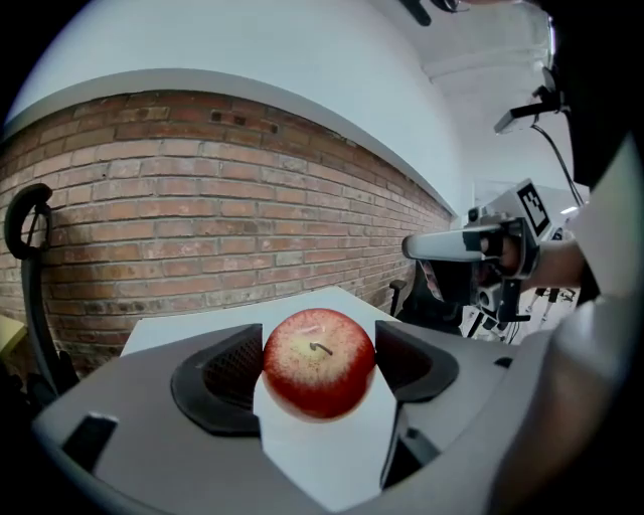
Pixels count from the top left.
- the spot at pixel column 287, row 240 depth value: 21.2 inches.
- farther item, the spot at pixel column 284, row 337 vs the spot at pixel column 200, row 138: The spot at pixel column 200, row 138.
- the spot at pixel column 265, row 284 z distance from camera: 20.5 inches.
